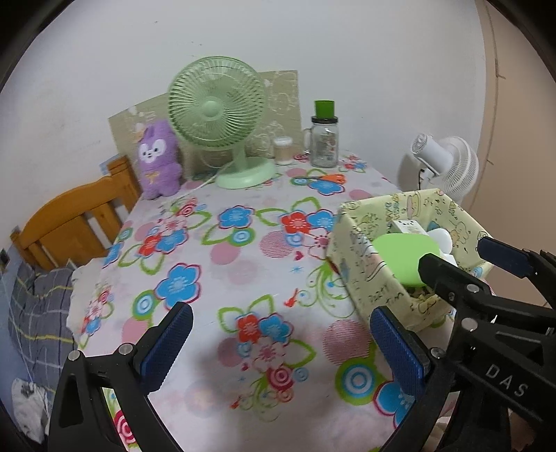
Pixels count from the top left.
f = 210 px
- Tell me how far into the scene pixel column 328, row 346 sits, measured from the camera.
- It's about 220 mm away.
- Which is the more faraway one, the flowered tabletop at pixel column 226, row 264 or pixel column 268, row 63?
- Pixel column 268, row 63, I'd say.
- Of pixel column 254, row 59 and pixel column 409, row 384, which has the smaller depth?
- Pixel column 409, row 384 is closer.
- Which is more close to camera, pixel column 320, row 60 or pixel column 426, row 247?
- It's pixel column 426, row 247.
- Are the camera and pixel column 172, row 162 separated by more than 270 mm?
- yep
- How far would I have to move to get from pixel column 254, row 59 to the flowered tabletop at pixel column 226, row 264 in a straight line?
- I'd say 560 mm.
- Using depth, how far is pixel column 320, row 60 from pixel column 409, row 384?
- approx 734 mm
